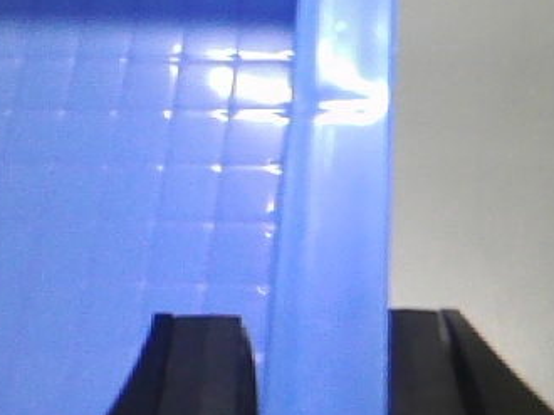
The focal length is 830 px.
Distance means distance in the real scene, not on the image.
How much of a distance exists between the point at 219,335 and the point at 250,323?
0.563 feet

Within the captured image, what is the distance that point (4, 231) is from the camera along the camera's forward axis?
11.16 inches

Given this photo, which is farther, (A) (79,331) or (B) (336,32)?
(A) (79,331)

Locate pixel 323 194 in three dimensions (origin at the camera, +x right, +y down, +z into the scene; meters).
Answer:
(0.007, -0.002, 0.131)

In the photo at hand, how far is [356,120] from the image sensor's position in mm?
139

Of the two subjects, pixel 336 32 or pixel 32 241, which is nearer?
pixel 336 32

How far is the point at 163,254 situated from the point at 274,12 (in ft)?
0.33

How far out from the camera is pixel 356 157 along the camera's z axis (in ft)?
0.44

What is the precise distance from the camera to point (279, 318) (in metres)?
0.12

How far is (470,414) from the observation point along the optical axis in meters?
0.09

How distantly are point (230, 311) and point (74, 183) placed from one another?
68 millimetres

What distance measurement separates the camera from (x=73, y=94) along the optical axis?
298 millimetres

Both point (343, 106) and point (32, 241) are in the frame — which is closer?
point (343, 106)

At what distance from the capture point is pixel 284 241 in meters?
0.13

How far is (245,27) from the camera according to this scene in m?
0.31

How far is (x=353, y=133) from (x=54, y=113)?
0.18 meters

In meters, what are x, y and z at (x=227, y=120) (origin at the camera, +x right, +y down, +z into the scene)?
(-0.018, -0.032, 0.307)

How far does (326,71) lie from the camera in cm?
14.7

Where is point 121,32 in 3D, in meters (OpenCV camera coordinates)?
(-0.059, -0.066, 0.313)

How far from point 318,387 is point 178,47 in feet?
0.74

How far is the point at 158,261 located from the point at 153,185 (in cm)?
2.6
